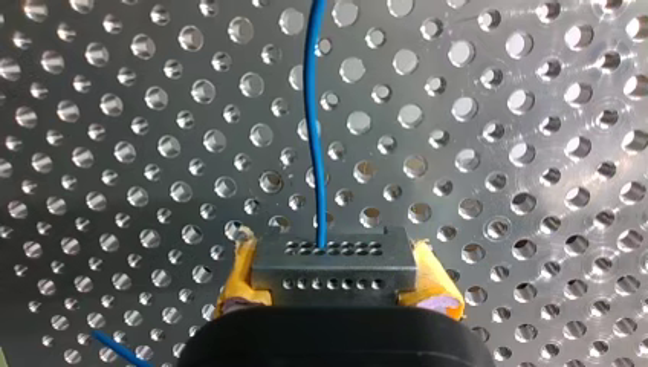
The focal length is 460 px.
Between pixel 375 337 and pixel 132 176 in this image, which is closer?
pixel 375 337

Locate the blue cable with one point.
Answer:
[312, 115]

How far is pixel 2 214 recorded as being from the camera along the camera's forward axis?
0.213m

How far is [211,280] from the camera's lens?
0.212m

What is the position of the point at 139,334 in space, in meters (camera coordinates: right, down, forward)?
(-0.091, 0.067, 0.226)

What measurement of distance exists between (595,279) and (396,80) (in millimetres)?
116

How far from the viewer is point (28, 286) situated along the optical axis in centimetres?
22.5

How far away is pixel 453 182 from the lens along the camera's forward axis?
185 millimetres

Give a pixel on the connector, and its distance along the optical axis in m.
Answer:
[336, 265], 0.111 m

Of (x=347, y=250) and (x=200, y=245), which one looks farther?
(x=200, y=245)

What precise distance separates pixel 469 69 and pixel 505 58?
1.3cm

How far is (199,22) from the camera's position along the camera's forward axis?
0.577 ft

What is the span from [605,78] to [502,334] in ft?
0.368

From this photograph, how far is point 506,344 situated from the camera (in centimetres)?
20.5

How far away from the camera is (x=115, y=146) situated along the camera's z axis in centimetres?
19.6

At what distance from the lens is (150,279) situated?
0.216 m

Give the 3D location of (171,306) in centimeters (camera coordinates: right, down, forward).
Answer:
(-7.3, 5.2, 21.9)

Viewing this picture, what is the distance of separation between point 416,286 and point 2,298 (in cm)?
22.1
